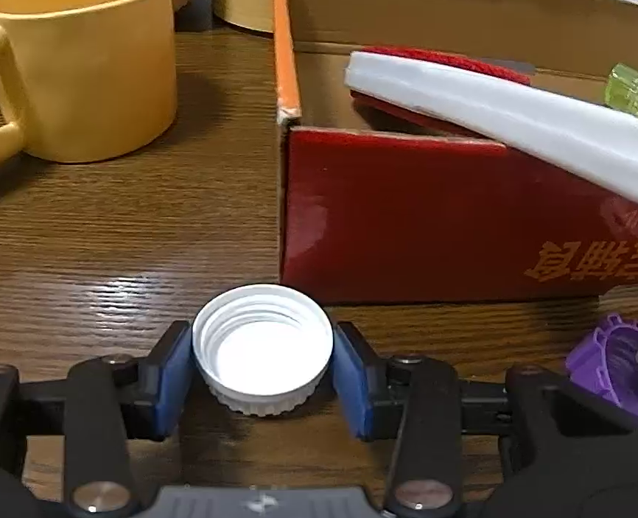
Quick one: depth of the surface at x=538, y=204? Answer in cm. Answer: 16.3
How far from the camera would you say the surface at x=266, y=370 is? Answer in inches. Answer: 5.7
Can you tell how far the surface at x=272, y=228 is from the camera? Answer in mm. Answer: 223
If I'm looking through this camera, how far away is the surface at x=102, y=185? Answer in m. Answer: 0.233
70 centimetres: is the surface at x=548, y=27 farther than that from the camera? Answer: No
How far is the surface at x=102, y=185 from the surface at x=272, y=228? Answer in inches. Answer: 3.2
